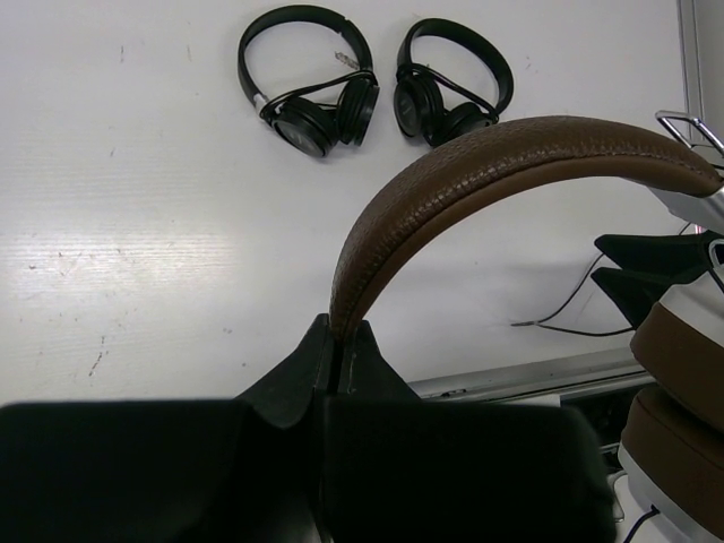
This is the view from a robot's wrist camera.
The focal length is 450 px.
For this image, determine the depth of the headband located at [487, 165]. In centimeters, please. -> 10.5 centimeters.
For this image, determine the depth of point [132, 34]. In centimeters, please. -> 44.9 centimeters.
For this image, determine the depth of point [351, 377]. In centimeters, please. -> 9.1 centimeters.
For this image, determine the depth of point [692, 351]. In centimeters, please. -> 15.8 centimeters.
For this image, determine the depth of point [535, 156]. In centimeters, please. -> 10.3 centimeters.
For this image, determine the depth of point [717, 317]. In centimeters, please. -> 15.6 centimeters.
